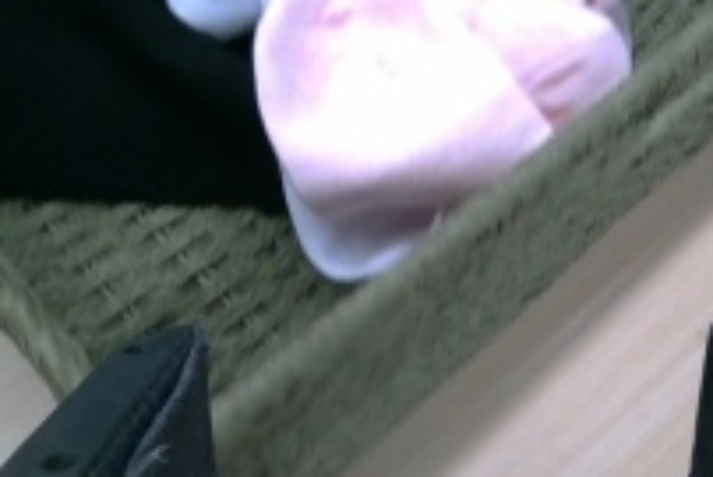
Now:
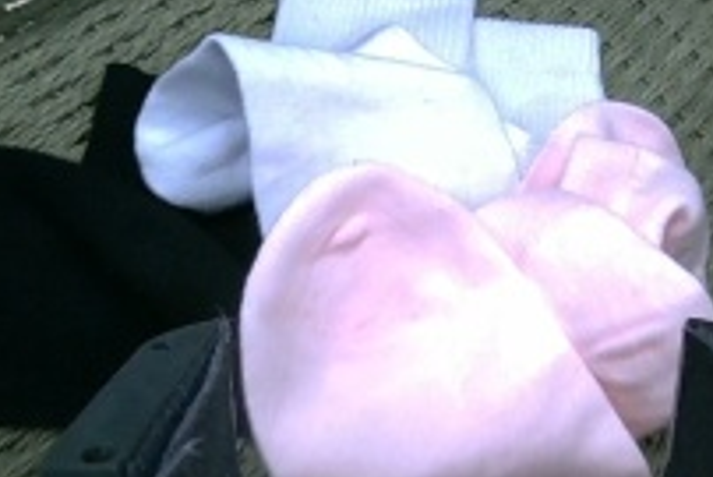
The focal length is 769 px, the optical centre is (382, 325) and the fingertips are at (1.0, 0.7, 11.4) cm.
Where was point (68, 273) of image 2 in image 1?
[111, 77]
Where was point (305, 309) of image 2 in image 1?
[304, 63]
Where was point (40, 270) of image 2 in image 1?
[88, 76]
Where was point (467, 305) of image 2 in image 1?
[432, 61]
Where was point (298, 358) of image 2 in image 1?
[299, 89]
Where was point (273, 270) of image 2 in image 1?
[275, 26]
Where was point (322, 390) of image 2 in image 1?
[320, 118]
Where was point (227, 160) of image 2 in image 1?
out of view
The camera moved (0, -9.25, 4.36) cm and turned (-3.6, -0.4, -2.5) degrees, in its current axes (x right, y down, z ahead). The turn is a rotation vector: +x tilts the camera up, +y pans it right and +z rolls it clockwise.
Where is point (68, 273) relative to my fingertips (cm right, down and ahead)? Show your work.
In image 1: (111, 77)
Lens distortion: small
Without the rotation = (111, 77) rotated by (3.6, 0.4, 2.5) degrees = (123, 11)
Disparity in y = 11 − 273 = -262 px
Pixels from centre = 11 − 325 = -314 px
Depth = (focal length × move down − pixels from centre × move ahead) / disparity = (769 × (-9.25) − (-314) × 4.36) / (-262) = (-7113.25 − (-1369.04)) / (-262) = -5744.21 / (-262) = 21.9 cm
Right of the camera = (x − centre x) × depth / focal length = (68 − 382) × 21.9 / 769 = -8.9 cm
Down from the camera = (y − centre y) × depth / focal length = (273 − 325) × 21.9 / 769 = -1.5 cm
From the fingertips = (right, down, depth) − fingertips = (-8.9, -1.5, 21.9) − (1.0, 0.7, 11.4) = (-9.9, -2.2, 10.5) cm
Between the fingers? no
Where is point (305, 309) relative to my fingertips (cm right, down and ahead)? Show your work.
In image 1: (304, 63)
Lens distortion: small
Without the rotation = (304, 63) rotated by (3.6, 0.4, 2.5) degrees = (320, 5)
Disparity in y = 5 − 309 = -304 px
Pixels from centre = 5 − 325 = -320 px
Depth = (focal length × move down − pixels from centre × move ahead) / disparity = (769 × (-9.25) − (-320) × 4.36) / (-304) = (-7113.25 − (-1395.2)) / (-304) = -5718.05 / (-304) = 18.8 cm
Right of the camera = (x − centre x) × depth / focal length = (305 − 382) × 18.8 / 769 = -1.9 cm
Down from the camera = (y − centre y) × depth / focal length = (309 − 325) × 18.8 / 769 = -0.4 cm
From the fingertips = (right, down, depth) − fingertips = (-1.9, -0.4, 18.8) − (1.0, 0.7, 11.4) = (-2.9, -1.1, 7.4) cm
Between the fingers? no
